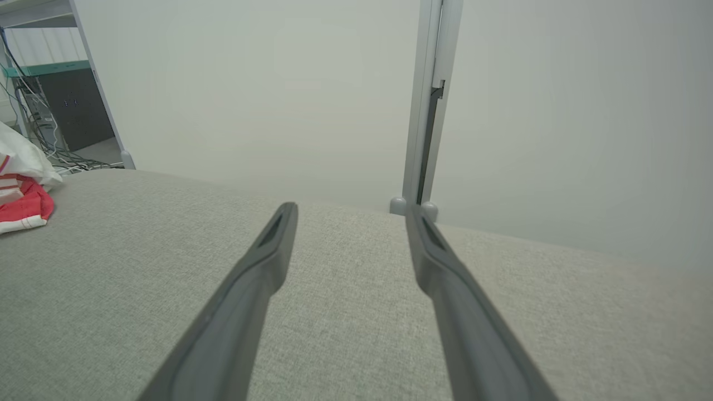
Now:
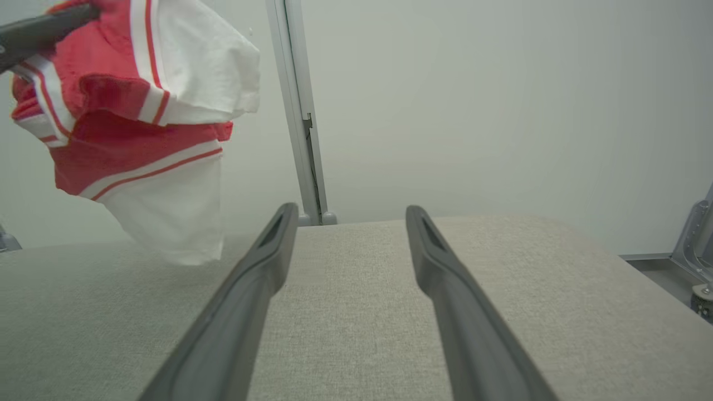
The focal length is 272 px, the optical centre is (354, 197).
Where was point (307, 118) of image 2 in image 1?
[439, 86]
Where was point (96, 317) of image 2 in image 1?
[181, 277]
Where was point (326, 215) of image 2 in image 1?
[426, 205]
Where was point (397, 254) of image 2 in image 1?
[575, 307]
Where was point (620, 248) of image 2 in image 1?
out of view
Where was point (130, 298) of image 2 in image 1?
[220, 262]
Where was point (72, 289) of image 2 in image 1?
[163, 230]
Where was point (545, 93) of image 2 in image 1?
out of view
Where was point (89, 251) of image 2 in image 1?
[188, 189]
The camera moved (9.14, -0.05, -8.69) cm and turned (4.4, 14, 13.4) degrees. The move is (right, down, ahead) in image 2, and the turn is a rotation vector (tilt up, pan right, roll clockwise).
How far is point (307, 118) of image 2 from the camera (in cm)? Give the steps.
In image 1: (439, 86)
Lens distortion: small
Without the rotation = (439, 86) rotated by (-4.4, -14, -13.4) degrees = (346, 105)
Parallax in x = 346 - 307 = 39 px
Pixels from centre = 346 - 354 = -8 px
Depth = (focal length * move right - pixels from centre * move ahead) / parallax = (272 * 9.14 - (-8) * (-8.69)) / 39 = (2486.08 - 69.52) / 39 = 2416.56 / 39 = 62.0 cm
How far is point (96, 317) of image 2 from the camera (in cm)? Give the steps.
In image 1: (181, 277)
Lens distortion: too large to triangulate
Depth by eye: about 27.5 cm
